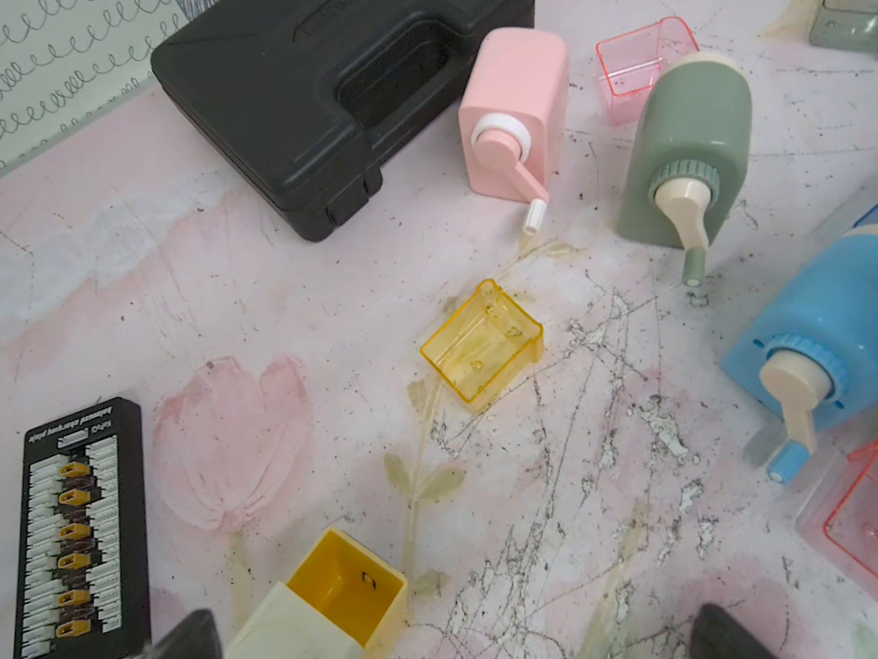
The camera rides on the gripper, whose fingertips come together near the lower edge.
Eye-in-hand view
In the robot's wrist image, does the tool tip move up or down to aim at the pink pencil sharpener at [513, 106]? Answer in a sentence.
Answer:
Camera frame says up.
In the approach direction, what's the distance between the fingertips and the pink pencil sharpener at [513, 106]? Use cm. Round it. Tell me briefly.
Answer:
25 centimetres forward.
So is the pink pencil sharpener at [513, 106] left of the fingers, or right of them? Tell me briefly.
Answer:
Right!
